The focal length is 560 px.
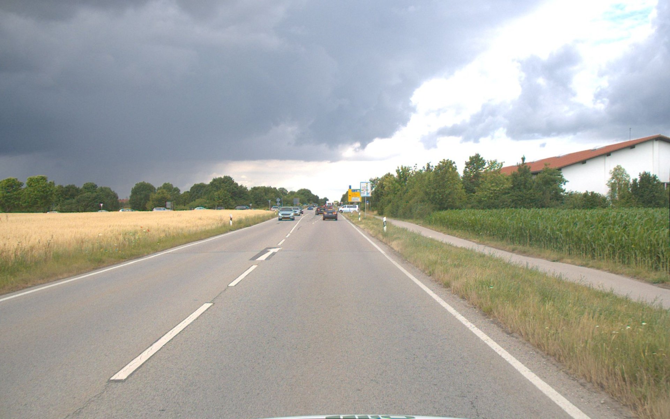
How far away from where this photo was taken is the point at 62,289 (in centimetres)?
1115

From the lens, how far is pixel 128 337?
22.3 ft

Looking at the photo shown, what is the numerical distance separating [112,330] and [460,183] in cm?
6642

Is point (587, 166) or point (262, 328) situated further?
point (587, 166)

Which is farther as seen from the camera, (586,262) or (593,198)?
(593,198)

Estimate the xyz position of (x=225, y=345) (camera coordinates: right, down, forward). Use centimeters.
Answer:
(-128, 148, 627)

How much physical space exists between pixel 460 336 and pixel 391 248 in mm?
14613

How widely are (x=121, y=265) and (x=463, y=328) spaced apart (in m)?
11.5

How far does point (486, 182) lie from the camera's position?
62.6 m

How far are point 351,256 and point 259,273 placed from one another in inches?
203

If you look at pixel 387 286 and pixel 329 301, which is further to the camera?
pixel 387 286

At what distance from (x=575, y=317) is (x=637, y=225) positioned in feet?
40.3

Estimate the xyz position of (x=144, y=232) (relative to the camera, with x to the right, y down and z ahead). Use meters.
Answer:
(-8.28, 1.08, 23.81)

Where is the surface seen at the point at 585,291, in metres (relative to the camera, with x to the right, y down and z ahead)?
(4.22, 1.41, 9.71)

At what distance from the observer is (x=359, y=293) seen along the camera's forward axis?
10189 mm

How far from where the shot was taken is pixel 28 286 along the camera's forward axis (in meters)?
11.6

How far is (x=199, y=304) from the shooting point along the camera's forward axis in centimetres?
892

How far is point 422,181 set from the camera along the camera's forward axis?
3076 inches

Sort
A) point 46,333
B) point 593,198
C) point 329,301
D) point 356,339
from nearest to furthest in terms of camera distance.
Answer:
point 356,339, point 46,333, point 329,301, point 593,198

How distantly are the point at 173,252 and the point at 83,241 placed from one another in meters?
3.01

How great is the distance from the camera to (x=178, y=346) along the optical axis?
627 cm

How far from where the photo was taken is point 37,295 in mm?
10415

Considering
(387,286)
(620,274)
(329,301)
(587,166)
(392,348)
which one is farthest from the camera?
(587,166)
